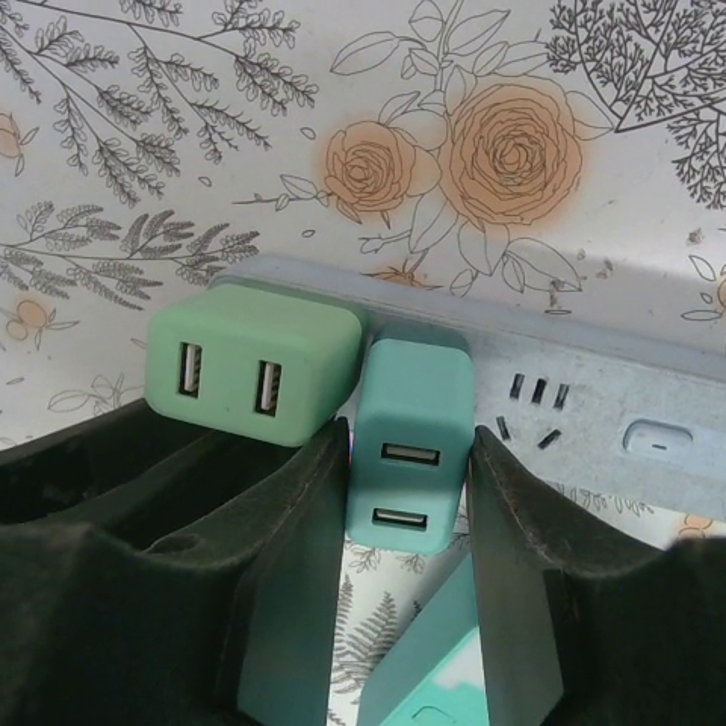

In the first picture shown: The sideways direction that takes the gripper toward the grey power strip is right.
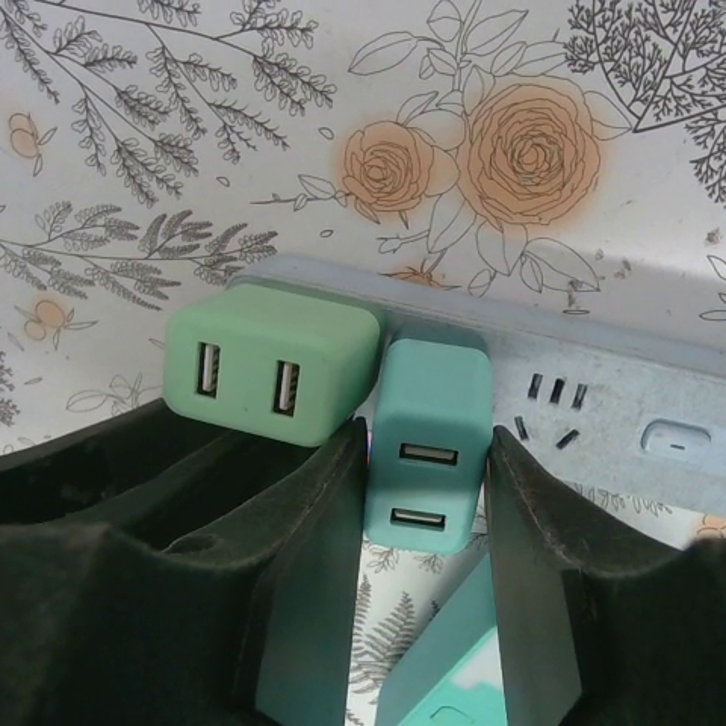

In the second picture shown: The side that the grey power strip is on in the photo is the right.
